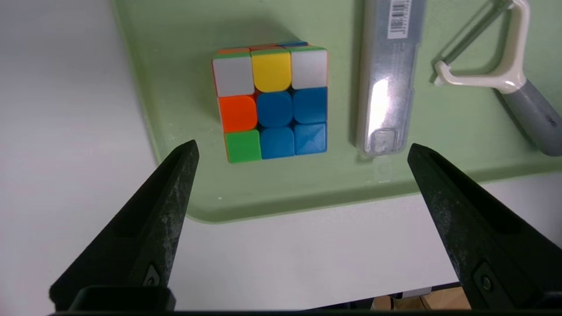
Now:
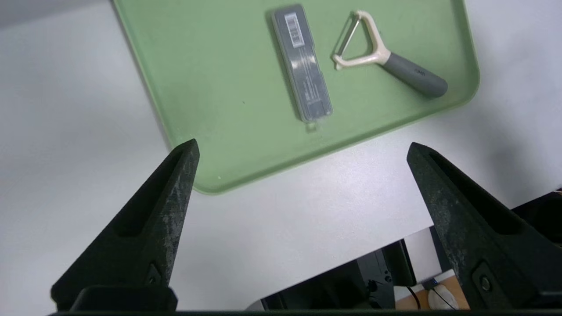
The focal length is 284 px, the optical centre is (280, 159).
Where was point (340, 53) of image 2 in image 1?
[449, 60]
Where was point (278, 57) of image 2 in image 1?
[354, 44]
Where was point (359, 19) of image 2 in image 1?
[507, 9]
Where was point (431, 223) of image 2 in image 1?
hidden
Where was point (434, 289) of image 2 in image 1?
hidden
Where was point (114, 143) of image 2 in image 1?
[65, 126]
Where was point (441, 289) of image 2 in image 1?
hidden
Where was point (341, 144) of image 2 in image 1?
[396, 186]
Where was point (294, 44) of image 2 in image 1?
[390, 33]
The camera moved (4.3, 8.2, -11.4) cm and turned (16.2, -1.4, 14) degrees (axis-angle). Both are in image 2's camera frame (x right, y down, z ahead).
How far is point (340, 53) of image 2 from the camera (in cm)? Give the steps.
Same point in image 1: (449, 60)
Lens distortion: small
Without the rotation = (449, 60) rotated by (-16.2, 1.4, -14) degrees = (428, 107)
Shift in x = 428 - 340 = 88 px
Pixels from centre = 428 - 280 = 148 px
Depth = (focal length * move right - pixels from centre * move ahead) / shift = (284 * 4.3 - 148 * (-11.4)) / 88 = (1221.2 - (-1687.2)) / 88 = 2908.4 / 88 = 33.1 cm
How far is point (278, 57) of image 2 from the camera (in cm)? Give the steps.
Same point in image 1: (354, 44)
Lens distortion: small
Without the rotation = (354, 44) rotated by (-16.2, 1.4, -14) degrees = (337, 115)
Shift in x = 337 - 278 = 59 px
Pixels from centre = 337 - 280 = 57 px
Depth = (focal length * move right - pixels from centre * move ahead) / shift = (284 * 4.3 - 57 * (-11.4)) / 59 = (1221.2 - (-649.8)) / 59 = 1871 / 59 = 31.7 cm
